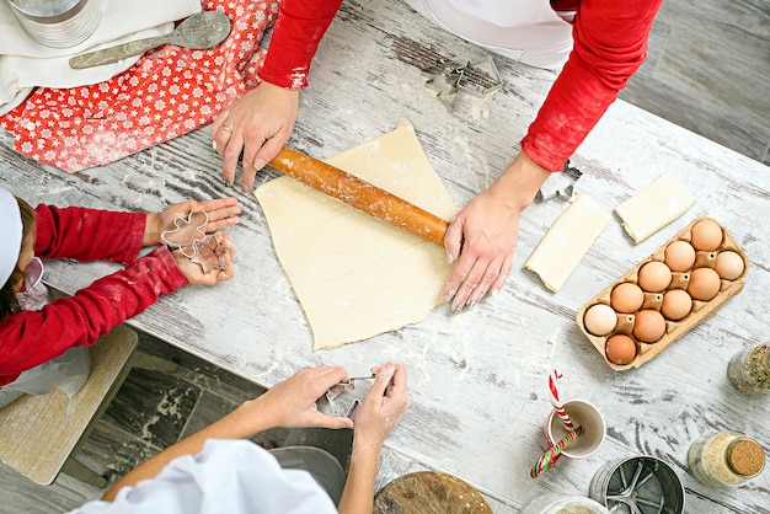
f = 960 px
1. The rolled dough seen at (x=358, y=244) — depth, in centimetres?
I'd say 136.5cm.
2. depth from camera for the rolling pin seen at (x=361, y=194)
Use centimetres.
134.2cm or so.
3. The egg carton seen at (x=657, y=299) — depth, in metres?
Maybe 1.322m.
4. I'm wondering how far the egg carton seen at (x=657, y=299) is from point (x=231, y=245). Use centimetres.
Approximately 59.8cm.
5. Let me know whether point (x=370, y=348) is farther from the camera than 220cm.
No
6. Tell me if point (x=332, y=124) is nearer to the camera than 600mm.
No
